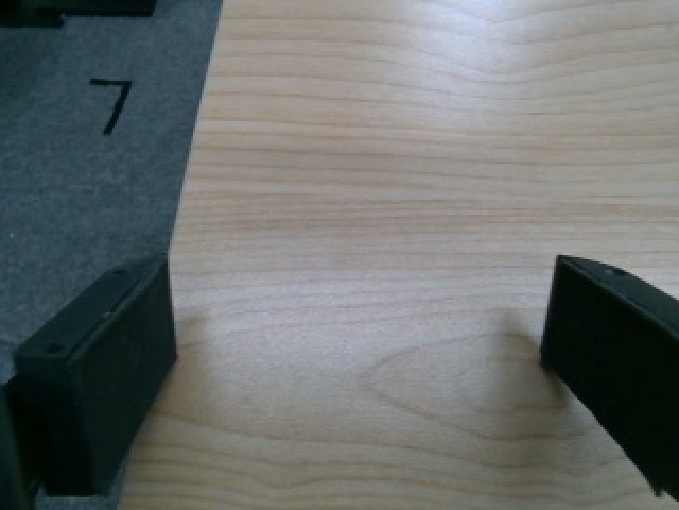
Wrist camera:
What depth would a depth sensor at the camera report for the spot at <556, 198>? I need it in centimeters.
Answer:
Approximately 12.5 centimetres
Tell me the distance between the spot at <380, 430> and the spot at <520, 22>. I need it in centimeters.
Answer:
Approximately 14.0 centimetres
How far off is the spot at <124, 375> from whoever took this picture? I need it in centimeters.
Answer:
Approximately 7.1 centimetres
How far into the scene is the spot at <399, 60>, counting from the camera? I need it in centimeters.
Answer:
Approximately 14.7 centimetres
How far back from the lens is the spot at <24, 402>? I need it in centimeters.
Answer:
Approximately 6.0 centimetres
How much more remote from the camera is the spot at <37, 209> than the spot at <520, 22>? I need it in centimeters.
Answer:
Approximately 70.1 centimetres
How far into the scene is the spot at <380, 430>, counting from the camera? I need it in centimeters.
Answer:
Approximately 9.7 centimetres
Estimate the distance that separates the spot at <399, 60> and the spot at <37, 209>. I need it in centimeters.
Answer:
Approximately 93.5 centimetres
